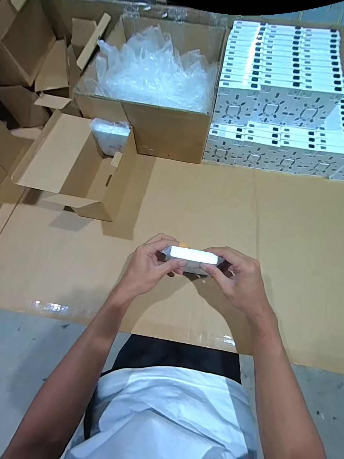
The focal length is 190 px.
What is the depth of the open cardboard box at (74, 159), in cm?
46.6
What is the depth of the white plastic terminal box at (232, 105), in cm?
44.5
